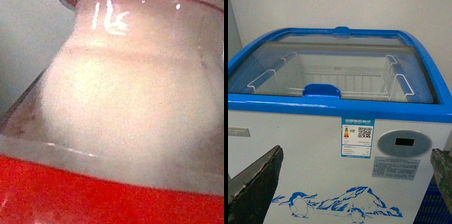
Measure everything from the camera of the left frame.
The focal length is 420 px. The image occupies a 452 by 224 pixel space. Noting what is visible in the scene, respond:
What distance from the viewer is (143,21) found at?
6.9 centimetres

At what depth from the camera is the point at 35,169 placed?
0.218 ft

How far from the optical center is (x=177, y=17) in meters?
0.07

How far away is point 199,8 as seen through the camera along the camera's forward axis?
0.07m

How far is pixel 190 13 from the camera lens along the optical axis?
0.231ft

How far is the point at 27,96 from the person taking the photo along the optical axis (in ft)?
0.26
